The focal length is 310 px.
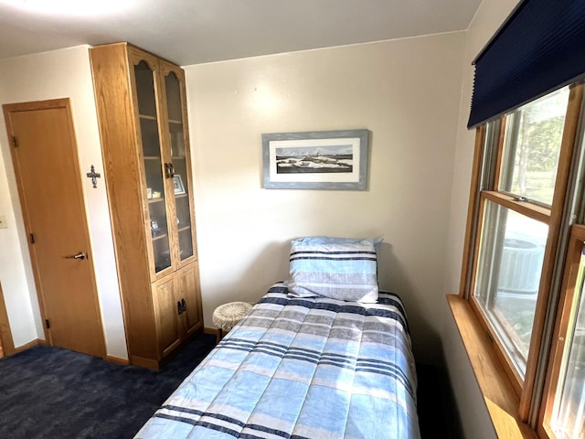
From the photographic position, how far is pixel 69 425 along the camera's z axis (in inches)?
75.7

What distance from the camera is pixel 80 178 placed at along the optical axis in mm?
2297

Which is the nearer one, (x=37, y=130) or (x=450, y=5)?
(x=450, y=5)

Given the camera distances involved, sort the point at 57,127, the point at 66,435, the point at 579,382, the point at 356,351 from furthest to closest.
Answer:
the point at 57,127 > the point at 66,435 > the point at 356,351 > the point at 579,382

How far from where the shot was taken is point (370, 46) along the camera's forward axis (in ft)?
7.02

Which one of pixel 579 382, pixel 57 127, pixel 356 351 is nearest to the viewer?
pixel 579 382

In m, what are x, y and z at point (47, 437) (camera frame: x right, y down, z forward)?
(-1.48, 1.32, 1.85)

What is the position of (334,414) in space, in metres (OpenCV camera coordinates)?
(0.16, 0.75, 1.17)

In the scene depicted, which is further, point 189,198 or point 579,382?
point 189,198

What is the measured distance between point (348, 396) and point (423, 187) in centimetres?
153

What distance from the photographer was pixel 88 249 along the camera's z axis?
240 centimetres

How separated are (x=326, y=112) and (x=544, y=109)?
1.42 metres

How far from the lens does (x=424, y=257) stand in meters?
2.29

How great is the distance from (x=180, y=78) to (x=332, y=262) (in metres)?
1.94

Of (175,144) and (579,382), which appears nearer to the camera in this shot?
(579,382)

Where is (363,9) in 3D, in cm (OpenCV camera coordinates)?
(39, -115, 168)

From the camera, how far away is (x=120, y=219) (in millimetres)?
2275

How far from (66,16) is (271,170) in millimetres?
1516

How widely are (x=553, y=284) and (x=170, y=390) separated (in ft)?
7.71

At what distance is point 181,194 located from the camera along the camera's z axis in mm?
2633

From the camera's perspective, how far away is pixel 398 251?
7.66 ft

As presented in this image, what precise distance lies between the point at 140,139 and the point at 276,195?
42.4 inches

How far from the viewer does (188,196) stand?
2701 mm
